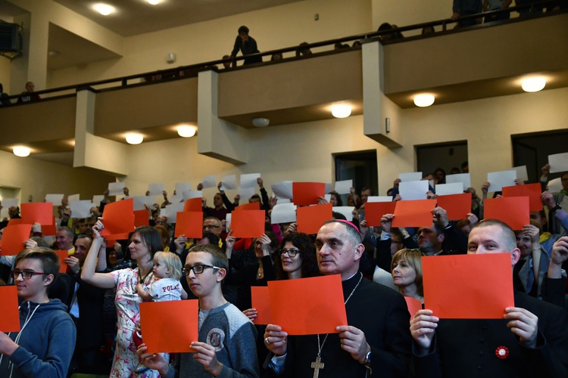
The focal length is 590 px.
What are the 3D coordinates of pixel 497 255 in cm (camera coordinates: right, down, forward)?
(76, 24, 210)

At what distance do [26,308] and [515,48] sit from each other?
6847mm

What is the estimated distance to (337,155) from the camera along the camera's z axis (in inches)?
396

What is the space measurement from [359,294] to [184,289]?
185 cm

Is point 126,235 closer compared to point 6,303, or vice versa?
point 6,303

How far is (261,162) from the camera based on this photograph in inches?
414

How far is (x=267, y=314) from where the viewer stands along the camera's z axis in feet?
11.2

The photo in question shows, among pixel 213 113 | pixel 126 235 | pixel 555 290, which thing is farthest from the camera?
pixel 213 113

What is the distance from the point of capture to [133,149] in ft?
38.8

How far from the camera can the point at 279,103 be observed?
9.38 m

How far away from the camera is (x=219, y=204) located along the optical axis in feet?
26.0

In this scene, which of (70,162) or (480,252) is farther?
(70,162)

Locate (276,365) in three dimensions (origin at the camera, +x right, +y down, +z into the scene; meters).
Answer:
(-0.03, 0.77, 2.58)

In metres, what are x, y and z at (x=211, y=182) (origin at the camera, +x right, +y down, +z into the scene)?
(-1.03, -0.09, 8.41)

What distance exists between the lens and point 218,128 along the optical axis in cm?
982

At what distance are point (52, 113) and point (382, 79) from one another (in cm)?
642

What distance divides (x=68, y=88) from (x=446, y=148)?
6.90 m

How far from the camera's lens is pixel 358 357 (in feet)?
7.39

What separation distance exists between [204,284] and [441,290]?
1243 millimetres

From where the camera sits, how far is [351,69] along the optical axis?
8.80m

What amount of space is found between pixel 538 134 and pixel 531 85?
1015 millimetres

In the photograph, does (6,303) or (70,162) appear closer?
(6,303)

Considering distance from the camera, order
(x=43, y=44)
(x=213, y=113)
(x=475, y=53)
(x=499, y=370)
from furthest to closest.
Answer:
(x=43, y=44), (x=213, y=113), (x=475, y=53), (x=499, y=370)
